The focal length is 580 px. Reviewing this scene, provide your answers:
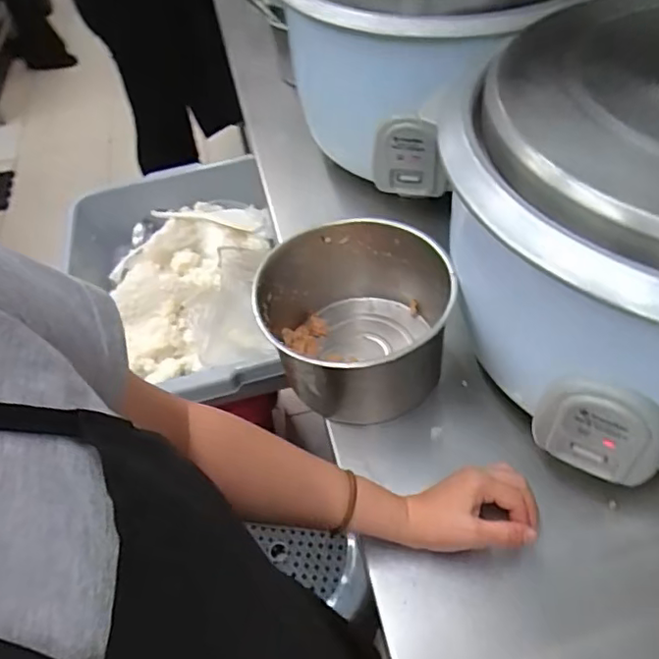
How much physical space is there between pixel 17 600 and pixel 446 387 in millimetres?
509

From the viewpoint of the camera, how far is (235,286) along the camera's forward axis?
74.5 cm

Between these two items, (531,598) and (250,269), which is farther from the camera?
(250,269)

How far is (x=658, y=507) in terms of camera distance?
52.3 centimetres

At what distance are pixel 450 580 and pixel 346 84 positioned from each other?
1.875 ft

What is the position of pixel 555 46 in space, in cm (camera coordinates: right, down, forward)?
(19.7, -24.7, 49.4)

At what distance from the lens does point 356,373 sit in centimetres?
51.6

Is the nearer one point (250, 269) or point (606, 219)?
point (606, 219)

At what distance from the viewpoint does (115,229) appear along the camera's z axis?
3.840ft

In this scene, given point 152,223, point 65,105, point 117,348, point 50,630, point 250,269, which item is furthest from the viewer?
point 65,105

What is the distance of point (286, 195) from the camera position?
4.563ft

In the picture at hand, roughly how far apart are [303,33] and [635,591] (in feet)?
2.232

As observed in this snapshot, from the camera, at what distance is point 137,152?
1.868 meters

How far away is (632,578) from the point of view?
49.2 cm

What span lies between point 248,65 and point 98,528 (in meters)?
1.174

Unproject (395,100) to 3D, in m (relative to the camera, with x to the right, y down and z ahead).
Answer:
(0.080, -0.278, 0.698)

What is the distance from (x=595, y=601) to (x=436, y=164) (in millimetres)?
507

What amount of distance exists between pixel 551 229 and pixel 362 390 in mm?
237

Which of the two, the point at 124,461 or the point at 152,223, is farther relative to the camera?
the point at 152,223

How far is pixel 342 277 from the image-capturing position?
26.52 inches

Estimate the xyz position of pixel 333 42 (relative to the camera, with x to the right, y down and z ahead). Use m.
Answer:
(0.005, -0.335, 0.671)

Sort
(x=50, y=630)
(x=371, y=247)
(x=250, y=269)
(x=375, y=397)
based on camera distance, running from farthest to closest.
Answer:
(x=250, y=269) → (x=371, y=247) → (x=375, y=397) → (x=50, y=630)

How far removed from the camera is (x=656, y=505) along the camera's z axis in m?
0.524
